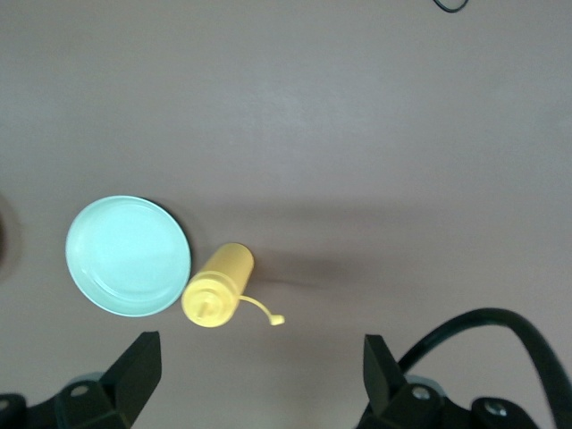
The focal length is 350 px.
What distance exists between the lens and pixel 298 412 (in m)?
0.613

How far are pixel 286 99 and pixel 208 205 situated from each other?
0.202 m

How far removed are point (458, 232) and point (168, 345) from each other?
51.8cm

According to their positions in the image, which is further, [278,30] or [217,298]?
[278,30]

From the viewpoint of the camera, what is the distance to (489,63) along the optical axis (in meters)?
0.497

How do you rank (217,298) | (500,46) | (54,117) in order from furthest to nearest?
(54,117)
(500,46)
(217,298)

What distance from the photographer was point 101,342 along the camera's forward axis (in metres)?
0.600

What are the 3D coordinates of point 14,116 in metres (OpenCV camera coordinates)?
(-0.426, -0.155, 0.534)

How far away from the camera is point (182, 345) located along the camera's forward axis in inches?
23.46

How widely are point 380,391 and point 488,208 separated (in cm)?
50.3

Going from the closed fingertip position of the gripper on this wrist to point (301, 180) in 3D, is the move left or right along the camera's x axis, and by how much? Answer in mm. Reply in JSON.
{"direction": "right", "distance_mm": 32}

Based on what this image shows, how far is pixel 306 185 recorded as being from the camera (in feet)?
1.762

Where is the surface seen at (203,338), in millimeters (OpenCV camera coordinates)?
(-146, 210, 592)

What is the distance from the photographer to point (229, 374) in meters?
0.603

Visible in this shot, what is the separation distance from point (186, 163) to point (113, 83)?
160 mm

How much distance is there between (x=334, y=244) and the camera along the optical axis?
0.553 metres

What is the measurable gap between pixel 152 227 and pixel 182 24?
1.016ft

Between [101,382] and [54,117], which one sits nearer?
[101,382]

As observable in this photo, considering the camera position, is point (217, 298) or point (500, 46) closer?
point (217, 298)

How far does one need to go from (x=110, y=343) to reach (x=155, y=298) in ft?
0.424

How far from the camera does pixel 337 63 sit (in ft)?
1.653

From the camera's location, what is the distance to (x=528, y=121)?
20.06 inches

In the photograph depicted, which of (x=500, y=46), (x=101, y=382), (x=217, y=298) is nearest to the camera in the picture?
(x=101, y=382)

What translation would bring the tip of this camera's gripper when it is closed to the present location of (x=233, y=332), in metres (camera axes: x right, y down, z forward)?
(-0.082, 0.139, 0.424)

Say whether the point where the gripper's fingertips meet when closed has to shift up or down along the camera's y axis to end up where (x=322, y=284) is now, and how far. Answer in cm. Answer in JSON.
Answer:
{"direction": "down", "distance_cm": 5.2}

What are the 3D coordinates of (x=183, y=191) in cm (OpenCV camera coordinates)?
(-16.5, -3.9, 54.6)

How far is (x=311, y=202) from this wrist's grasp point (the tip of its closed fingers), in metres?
0.389
